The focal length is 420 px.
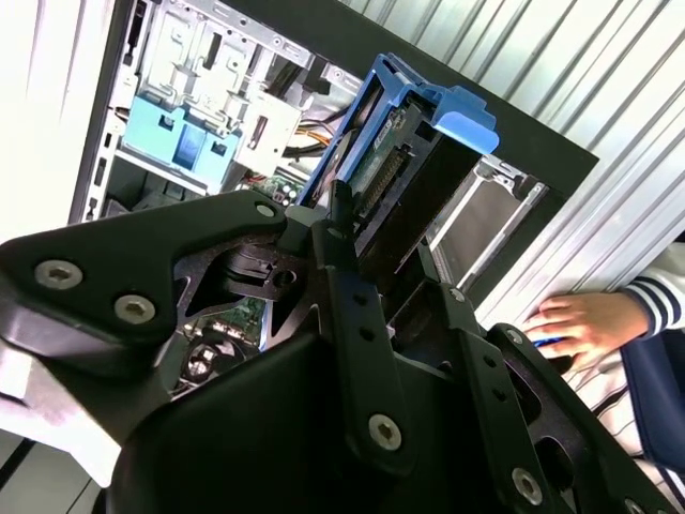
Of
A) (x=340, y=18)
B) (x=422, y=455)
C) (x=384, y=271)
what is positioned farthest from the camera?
(x=340, y=18)

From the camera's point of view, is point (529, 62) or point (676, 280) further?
point (676, 280)

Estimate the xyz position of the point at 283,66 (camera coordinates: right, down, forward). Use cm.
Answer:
(-4.4, -14.3, 32.1)

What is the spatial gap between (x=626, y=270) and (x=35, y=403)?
0.653m

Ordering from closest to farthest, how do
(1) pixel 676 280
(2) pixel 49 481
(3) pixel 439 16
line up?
(3) pixel 439 16 < (1) pixel 676 280 < (2) pixel 49 481

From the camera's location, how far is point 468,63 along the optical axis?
1.469ft

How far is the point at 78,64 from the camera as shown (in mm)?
462

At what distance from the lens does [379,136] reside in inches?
6.06

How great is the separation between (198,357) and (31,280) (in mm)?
485

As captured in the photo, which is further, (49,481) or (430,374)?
(49,481)

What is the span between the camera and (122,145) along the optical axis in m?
0.335

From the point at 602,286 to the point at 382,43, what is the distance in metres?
0.473

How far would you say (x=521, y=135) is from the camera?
312mm

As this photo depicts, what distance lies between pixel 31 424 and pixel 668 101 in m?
0.598

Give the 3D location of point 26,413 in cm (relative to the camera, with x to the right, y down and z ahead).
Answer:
(-5.4, 2.7, 7.2)

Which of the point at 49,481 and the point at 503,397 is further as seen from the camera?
the point at 49,481

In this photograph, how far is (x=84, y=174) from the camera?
1.117 ft

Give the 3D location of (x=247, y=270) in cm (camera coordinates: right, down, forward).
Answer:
(-2.4, 0.4, 11.1)

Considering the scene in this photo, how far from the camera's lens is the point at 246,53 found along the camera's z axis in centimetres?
30.2

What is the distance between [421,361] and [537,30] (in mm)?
448

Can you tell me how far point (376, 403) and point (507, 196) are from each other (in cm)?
35.8

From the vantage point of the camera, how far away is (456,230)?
0.497 meters

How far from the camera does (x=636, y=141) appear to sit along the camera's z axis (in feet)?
1.576
